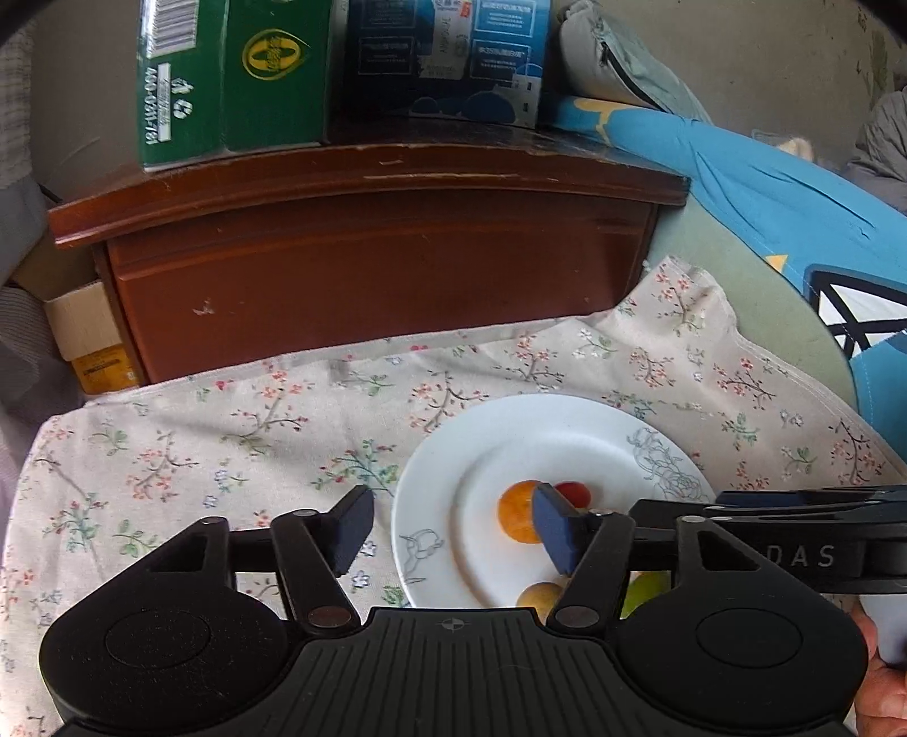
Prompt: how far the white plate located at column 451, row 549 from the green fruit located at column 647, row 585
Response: I get 10.0 cm.

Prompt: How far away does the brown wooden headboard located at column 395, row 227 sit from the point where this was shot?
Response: The camera is 26.2 cm from the brown wooden headboard located at column 395, row 227.

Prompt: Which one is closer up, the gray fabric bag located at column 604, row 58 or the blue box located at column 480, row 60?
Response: The gray fabric bag is closer to the camera.

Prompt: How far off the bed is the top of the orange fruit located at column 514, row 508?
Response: Its top is 3.1 cm up.

